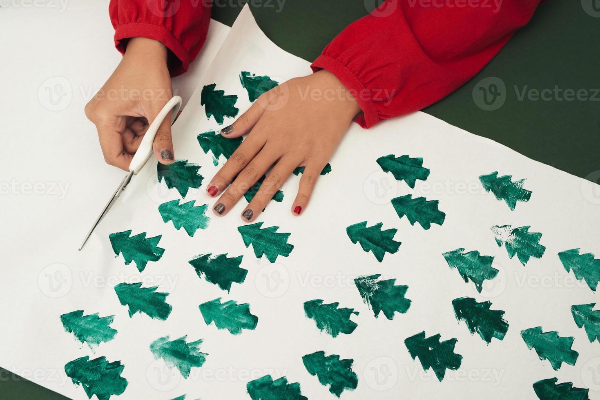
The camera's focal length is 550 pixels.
depth of the metal scissor blade at (108, 205) (cm) = 53
camera-to-scissors at (139, 157) distance (cm) = 52
range the elastic cuff at (155, 36) to the metal scissor blade at (108, 205) (cm) = 18
estimated 3D distance, the point at (121, 212) to the scissors at (139, 157) (cm) = 6
est. distance the point at (480, 144) to the point at (294, 226) (cm) = 22
depth to the elastic cuff at (155, 36) (cm) = 56
lens-to-point at (294, 226) distance (cm) = 55
the point at (286, 316) vs the point at (480, 144) closest = point at (286, 316)
